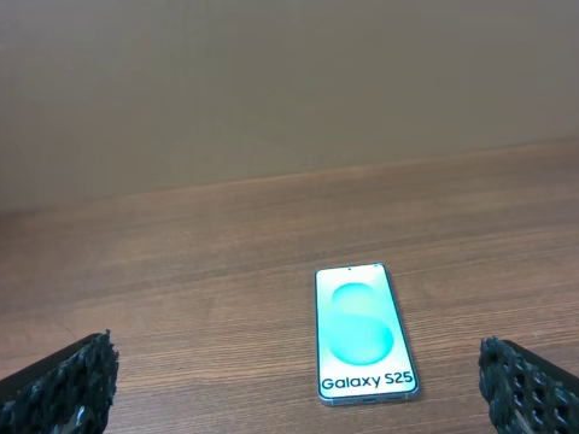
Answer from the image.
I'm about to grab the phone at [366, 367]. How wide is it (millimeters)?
68 millimeters.
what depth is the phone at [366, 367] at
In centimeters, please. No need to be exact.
29 centimeters.
